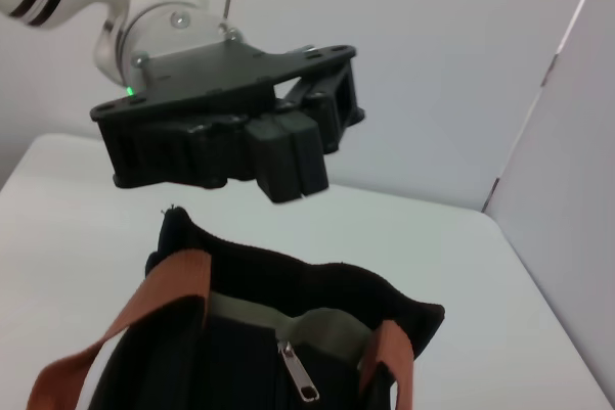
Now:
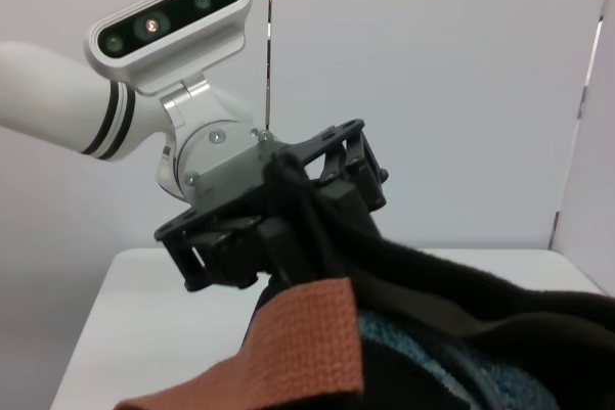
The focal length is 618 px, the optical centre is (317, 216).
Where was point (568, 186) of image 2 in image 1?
[514, 154]
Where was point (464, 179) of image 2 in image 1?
[416, 127]
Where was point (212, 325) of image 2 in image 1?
[128, 230]
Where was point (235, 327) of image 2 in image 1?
[153, 236]
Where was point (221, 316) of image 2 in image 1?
[140, 222]
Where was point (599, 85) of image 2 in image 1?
[568, 58]
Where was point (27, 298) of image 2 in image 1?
out of view
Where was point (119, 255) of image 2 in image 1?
[41, 137]
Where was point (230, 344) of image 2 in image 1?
[144, 253]
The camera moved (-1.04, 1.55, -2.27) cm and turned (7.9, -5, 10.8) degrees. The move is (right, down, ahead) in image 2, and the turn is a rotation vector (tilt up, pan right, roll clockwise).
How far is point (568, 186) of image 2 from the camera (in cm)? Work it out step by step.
In image 1: (514, 154)
Lens distortion: small
Without the rotation = (514, 154) rotated by (-7.9, 5, -10.8) degrees = (565, 197)
Disparity in y = 197 - 186 = 11 px
Pixels from centre = 197 - 216 = -19 px
Depth = (focal length · move down - pixels from centre · move ahead) / disparity = (618 · 1.55 - (-19) · (-2.27)) / 11 = (957.9 - 43.13) / 11 = 914.77 / 11 = 83.2 cm
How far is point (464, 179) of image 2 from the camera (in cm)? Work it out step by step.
In image 1: (416, 127)
Lens distortion: small
Without the rotation = (416, 127) rotated by (-7.9, 5, -10.8) degrees = (460, 190)
Disparity in y = 190 - 179 = 11 px
Pixels from centre = 190 - 216 = -26 px
Depth = (focal length · move down - pixels from centre · move ahead) / disparity = (618 · 1.55 - (-26) · (-2.27)) / 11 = (957.9 - 59.02) / 11 = 898.88 / 11 = 81.7 cm
